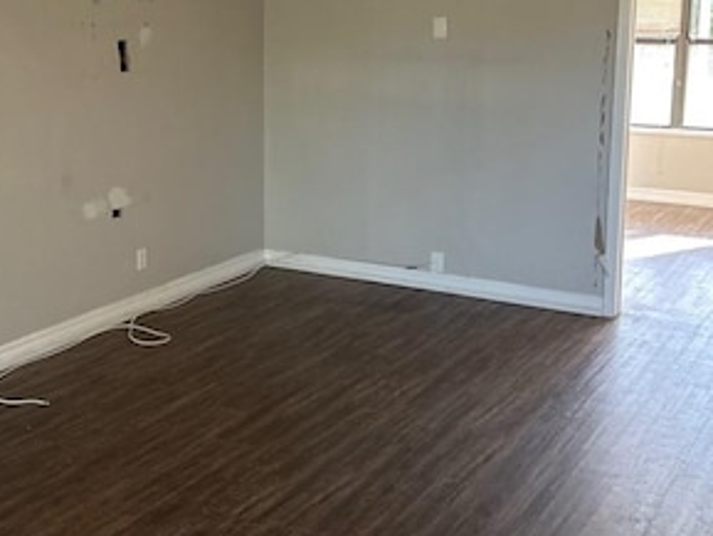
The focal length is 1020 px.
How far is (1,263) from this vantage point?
14.7ft

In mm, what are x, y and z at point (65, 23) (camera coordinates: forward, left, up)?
(4612, 1365, 1141)

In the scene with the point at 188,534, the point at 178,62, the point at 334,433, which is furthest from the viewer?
the point at 178,62

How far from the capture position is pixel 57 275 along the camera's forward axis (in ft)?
15.9

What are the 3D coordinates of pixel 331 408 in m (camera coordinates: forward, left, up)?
(4.32, 0.11, -0.57)

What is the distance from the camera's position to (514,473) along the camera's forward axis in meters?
3.80

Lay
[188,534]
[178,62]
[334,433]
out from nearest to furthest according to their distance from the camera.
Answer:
[188,534] < [334,433] < [178,62]

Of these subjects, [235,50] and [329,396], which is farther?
[235,50]

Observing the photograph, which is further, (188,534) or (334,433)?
(334,433)

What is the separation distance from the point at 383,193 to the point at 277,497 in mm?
2832

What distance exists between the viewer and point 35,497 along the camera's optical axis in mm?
3498

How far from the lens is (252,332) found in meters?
5.22

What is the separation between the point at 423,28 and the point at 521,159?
930 millimetres

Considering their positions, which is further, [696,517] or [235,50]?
[235,50]

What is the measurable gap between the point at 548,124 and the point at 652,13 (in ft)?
12.8

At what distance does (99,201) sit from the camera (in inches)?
198

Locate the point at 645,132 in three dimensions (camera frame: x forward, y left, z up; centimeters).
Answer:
(891, -249, 119)

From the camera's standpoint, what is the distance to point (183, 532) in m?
3.33

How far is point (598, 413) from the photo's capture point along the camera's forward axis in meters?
4.34

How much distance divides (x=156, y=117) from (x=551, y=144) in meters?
2.14

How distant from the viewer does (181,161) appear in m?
5.60

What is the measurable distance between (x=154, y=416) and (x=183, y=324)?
3.85 ft

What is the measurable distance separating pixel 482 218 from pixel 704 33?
3.98 m
